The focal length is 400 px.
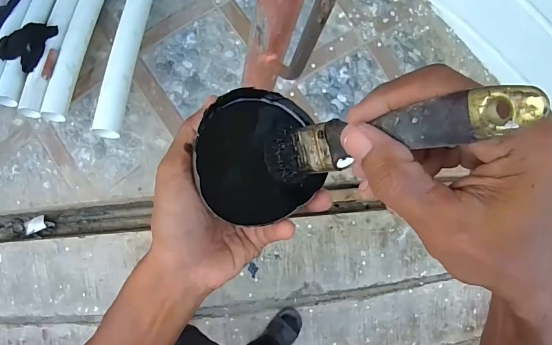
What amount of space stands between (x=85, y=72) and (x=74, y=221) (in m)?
0.554

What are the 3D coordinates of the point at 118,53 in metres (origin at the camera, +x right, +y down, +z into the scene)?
(-0.470, -0.372, 1.111)

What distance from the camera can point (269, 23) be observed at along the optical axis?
341 millimetres

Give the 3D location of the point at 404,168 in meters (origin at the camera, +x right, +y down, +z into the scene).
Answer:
(0.050, -0.002, 0.150)

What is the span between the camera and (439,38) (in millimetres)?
1479

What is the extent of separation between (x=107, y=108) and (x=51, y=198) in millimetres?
435

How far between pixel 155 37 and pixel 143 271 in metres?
1.197

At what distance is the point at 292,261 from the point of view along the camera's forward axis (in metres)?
1.372

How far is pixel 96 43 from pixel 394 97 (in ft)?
4.501

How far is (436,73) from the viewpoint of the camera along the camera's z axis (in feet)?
0.470

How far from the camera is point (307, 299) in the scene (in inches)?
53.83

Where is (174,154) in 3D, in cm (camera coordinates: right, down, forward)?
(-6.5, -1.2, 25.4)

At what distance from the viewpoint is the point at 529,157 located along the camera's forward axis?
12.6cm

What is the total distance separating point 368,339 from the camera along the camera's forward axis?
4.509 feet

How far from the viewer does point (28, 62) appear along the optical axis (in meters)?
1.055

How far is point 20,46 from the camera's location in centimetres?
104.8
